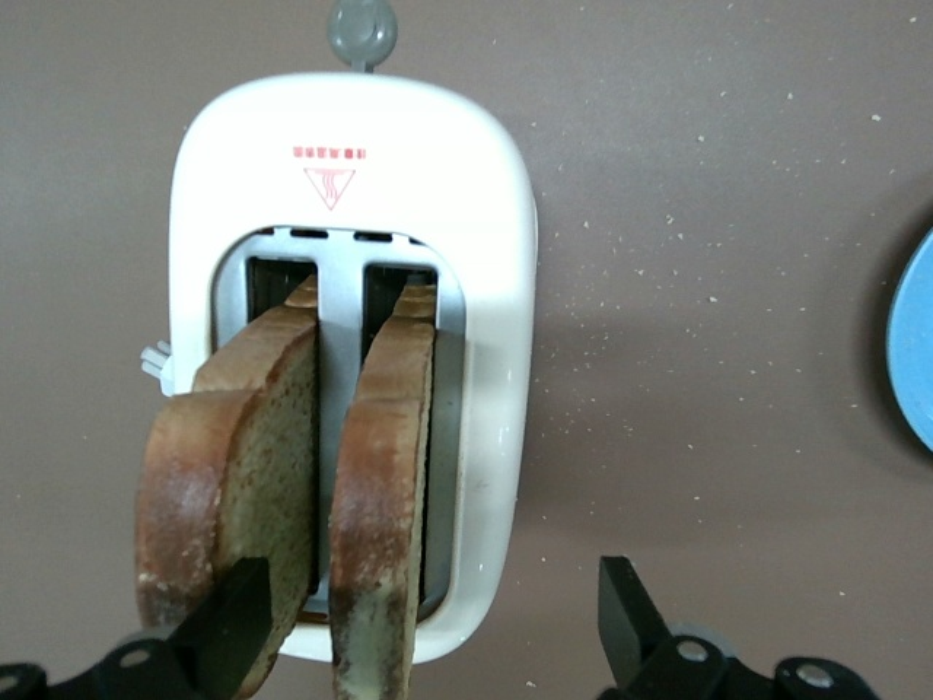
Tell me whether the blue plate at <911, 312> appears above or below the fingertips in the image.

Above

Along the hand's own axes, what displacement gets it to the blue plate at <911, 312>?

260 mm right, 73 mm up and 161 mm forward

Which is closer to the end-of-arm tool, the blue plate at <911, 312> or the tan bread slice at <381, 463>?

The tan bread slice

